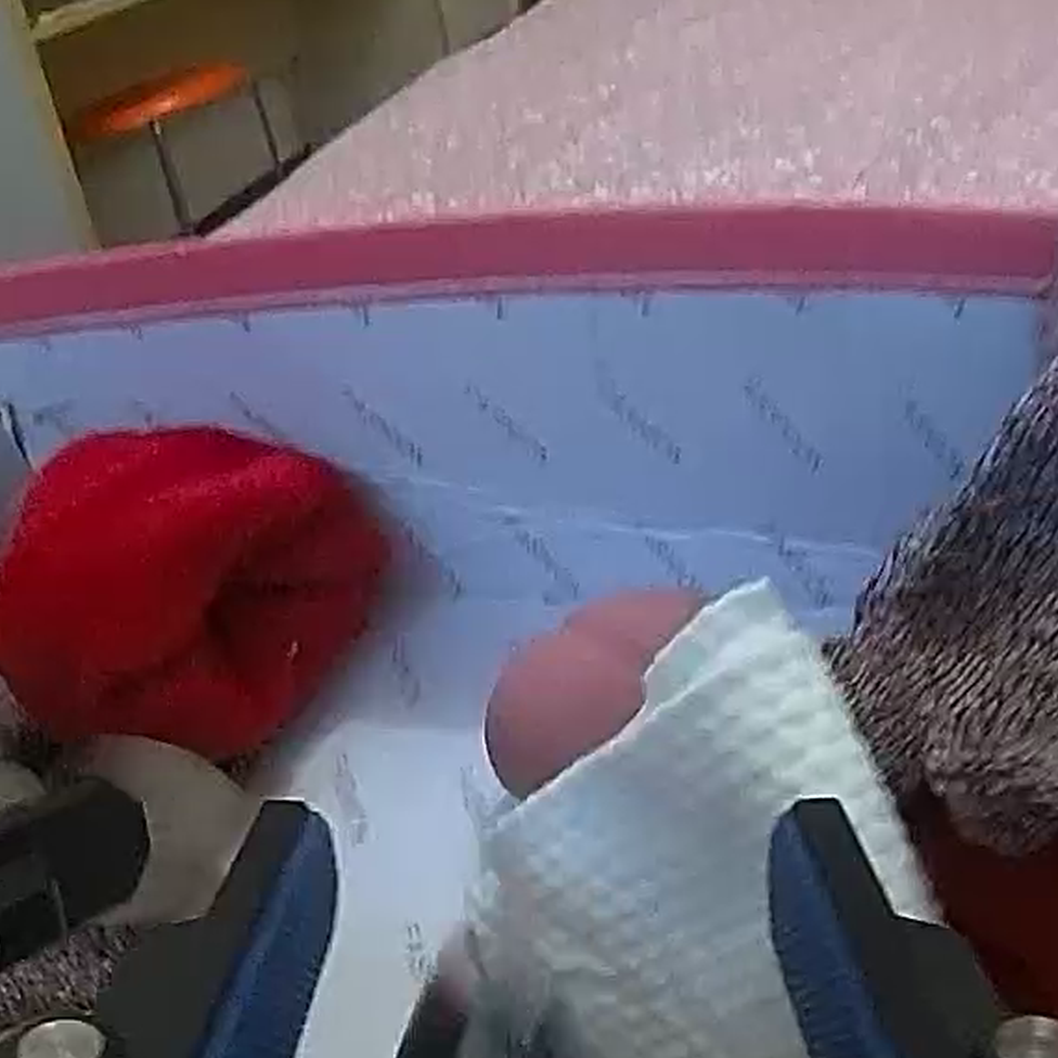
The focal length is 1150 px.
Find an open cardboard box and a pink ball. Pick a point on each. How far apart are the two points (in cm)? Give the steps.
Open cardboard box: at (559, 264), depth ≈ 19.1 cm
Pink ball: at (587, 700), depth ≈ 17.4 cm
Gap in the image plane ≈ 7.1 cm
Depth gap = 19.1 − 17.4 = 1.7 cm
Straight-line distance = √(gap in the image plane² + depth gap²) = √(7.1² + 1.7²) = 7.3 cm
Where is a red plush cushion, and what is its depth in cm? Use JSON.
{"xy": [169, 617], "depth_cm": 18.5}
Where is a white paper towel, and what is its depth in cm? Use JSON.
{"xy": [708, 830], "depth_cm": 12.7}
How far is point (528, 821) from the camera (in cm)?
13.5
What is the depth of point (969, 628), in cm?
13.7
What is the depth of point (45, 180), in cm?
116.2
